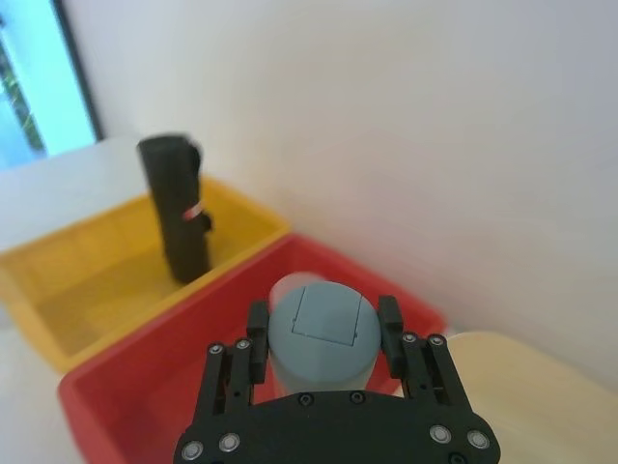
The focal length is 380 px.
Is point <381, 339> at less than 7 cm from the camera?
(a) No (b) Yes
a

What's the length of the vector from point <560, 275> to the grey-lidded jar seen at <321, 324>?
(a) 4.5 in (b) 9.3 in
b

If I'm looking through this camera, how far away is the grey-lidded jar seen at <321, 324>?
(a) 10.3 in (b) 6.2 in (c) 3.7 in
b

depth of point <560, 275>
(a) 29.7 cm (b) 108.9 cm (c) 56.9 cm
a

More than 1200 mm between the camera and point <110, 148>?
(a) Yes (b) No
b

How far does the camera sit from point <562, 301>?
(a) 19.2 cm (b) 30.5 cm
b

